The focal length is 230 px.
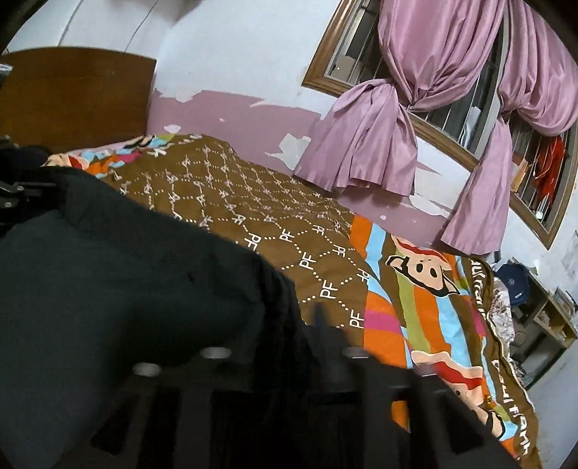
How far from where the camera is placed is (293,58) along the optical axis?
2.783 ft

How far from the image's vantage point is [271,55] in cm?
85.7

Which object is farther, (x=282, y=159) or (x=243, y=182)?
(x=282, y=159)

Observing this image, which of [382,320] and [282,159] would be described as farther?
[282,159]

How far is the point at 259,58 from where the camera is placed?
0.87 meters

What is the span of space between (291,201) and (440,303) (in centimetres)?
60.9

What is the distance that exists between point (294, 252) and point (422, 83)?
37.45 inches

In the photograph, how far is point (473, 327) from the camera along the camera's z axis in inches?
19.00

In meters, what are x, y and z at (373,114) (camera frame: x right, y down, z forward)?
(0.341, -0.491, 0.803)

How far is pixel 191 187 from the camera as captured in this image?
495mm

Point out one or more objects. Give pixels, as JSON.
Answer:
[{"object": "bed", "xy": [252, 199]}]

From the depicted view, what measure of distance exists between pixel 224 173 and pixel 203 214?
32.5cm

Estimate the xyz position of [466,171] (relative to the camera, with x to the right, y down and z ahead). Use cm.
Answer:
(83.8, -31.5, 83.3)

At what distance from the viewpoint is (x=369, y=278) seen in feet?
1.32

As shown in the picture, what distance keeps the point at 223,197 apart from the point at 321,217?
0.25 m

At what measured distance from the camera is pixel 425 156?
87.0cm

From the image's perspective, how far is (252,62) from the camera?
2.914ft
